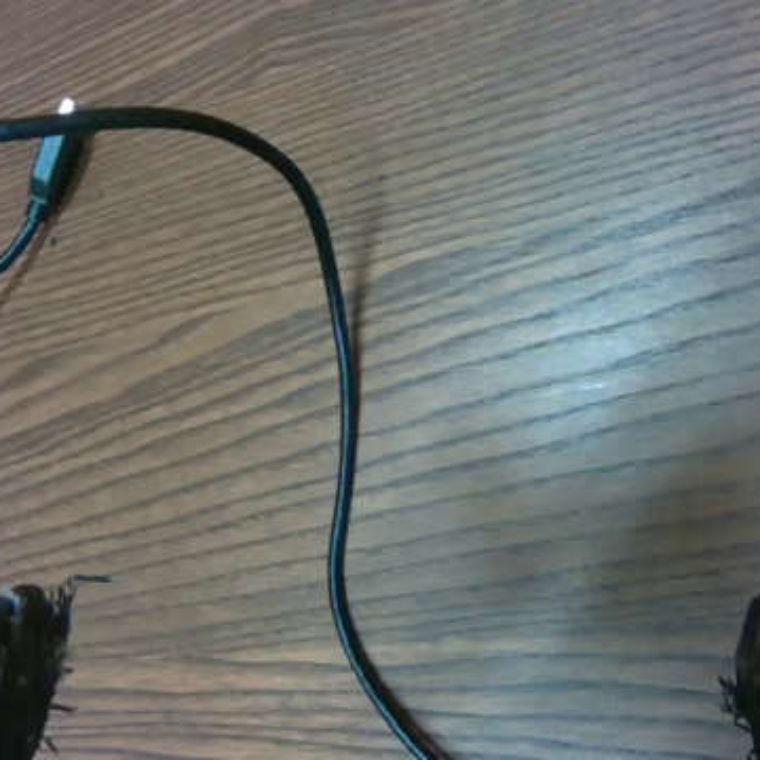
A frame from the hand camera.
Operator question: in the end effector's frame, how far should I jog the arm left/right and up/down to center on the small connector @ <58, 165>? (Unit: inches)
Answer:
left: 5.3in, up: 1.4in
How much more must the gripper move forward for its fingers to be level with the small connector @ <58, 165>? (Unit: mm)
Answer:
approx. 197mm
